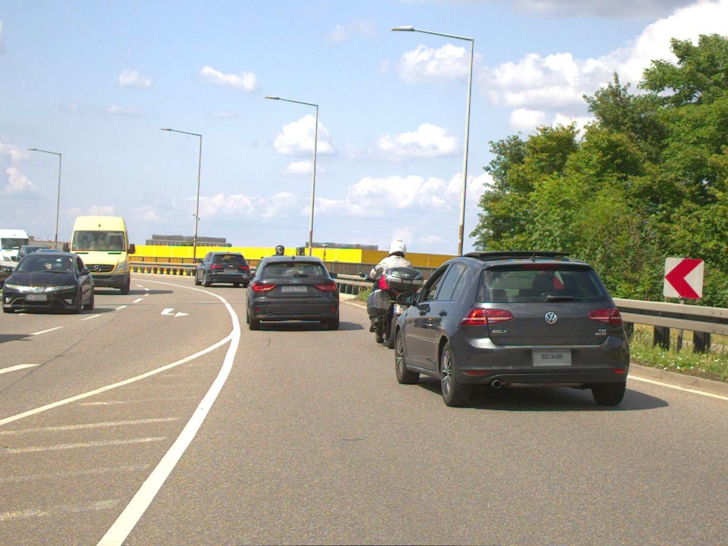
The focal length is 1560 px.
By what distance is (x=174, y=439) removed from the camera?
12.5 m

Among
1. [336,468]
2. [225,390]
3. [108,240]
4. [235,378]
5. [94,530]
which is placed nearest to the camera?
[94,530]

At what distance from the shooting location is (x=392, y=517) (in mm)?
8844

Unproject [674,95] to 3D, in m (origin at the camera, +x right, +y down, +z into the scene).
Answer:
(10.43, -5.92, 52.42)

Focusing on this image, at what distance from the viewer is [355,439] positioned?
40.8 ft

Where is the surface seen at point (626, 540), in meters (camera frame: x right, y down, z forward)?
(1.41, 1.43, 8.37)

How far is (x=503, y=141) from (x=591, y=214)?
1504cm

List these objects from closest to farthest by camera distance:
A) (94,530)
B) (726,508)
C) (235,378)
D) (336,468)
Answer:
1. (94,530)
2. (726,508)
3. (336,468)
4. (235,378)

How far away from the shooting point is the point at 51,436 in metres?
12.6

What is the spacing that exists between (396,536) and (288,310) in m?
20.3

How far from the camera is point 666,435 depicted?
1321 cm

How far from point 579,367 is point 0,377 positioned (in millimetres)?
7652

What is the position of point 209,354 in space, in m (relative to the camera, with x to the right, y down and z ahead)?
(-2.24, 1.17, 22.54)

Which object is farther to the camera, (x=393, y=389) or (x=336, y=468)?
(x=393, y=389)

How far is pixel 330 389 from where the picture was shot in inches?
671

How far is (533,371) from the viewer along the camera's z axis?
13.8 meters

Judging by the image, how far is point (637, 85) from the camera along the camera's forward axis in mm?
47452

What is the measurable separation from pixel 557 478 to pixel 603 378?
139 inches

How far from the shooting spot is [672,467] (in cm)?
1103

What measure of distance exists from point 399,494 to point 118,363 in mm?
11300

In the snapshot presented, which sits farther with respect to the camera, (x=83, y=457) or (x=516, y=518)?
(x=83, y=457)

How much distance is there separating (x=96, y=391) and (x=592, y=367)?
558cm

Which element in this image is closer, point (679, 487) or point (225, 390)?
point (679, 487)
